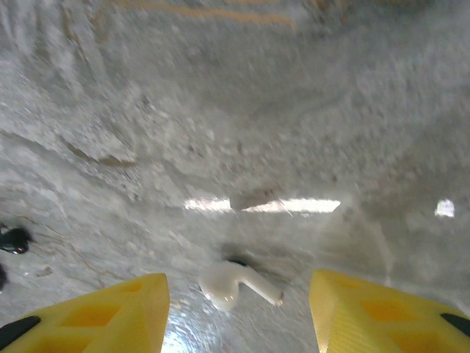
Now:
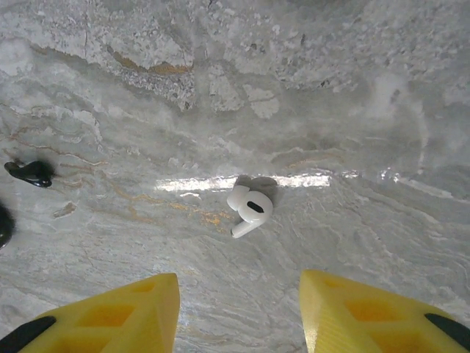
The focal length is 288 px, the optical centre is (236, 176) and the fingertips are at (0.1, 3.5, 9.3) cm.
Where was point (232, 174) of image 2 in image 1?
[187, 266]
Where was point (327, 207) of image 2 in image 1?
[288, 313]
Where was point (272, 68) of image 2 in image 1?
[211, 172]
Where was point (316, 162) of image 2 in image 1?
[269, 269]
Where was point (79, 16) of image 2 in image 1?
[33, 108]
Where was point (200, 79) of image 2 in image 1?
[145, 174]
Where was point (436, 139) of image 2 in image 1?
[403, 265]
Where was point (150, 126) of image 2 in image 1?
[106, 211]
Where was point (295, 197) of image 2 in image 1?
[252, 298]
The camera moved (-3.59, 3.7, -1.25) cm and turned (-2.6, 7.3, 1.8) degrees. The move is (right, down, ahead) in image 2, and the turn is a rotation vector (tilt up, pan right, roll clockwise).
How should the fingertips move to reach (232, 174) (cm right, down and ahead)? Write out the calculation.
Same point in image 1: (187, 266)
Lens distortion: small
With the camera's turn undone = (187, 266) rotated by (2.6, -7.3, -1.8) degrees = (152, 256)
Shift in y = 256 - 174 = 82 px
Pixels from centre = 256 - 176 = 80 px
Depth = (focal length * move down - pixels from centre * move ahead) / shift = (288 * 3.7 - 80 * (-1.25)) / 82 = (1065.6 - (-100)) / 82 = 1165.6 / 82 = 14.2 cm
Right of the camera = (x - centre x) * depth / focal length = (232 - 236) * 14.2 / 288 = -0.2 cm
Down from the camera = (y - centre y) * depth / focal length = (174 - 176) * 14.2 / 288 = -0.1 cm
Offset = (right, down, depth) - fingertips = (-0.2, -0.1, 14.2) - (0.1, 3.5, 9.3) = (-0.3, -3.6, 4.9) cm
Between the fingers? no
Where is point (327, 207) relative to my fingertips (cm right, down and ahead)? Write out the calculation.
Same point in image 1: (288, 313)
Lens distortion: small
With the camera's turn undone = (288, 313) rotated by (2.6, -7.3, -1.8) degrees = (254, 294)
Shift in y = 294 - 207 = 87 px
Pixels from centre = 294 - 176 = 118 px
Depth = (focal length * move down - pixels from centre * move ahead) / shift = (288 * 3.7 - 118 * (-1.25)) / 87 = (1065.6 - (-147.5)) / 87 = 1213.1 / 87 = 13.9 cm
Right of the camera = (x - centre x) * depth / focal length = (327 - 236) * 13.9 / 288 = 4.4 cm
Down from the camera = (y - centre y) * depth / focal length = (207 - 176) * 13.9 / 288 = 1.5 cm
Offset = (right, down, depth) - fingertips = (4.4, 1.5, 13.9) - (0.1, 3.5, 9.3) = (4.3, -2.0, 4.6) cm
Between the fingers? no
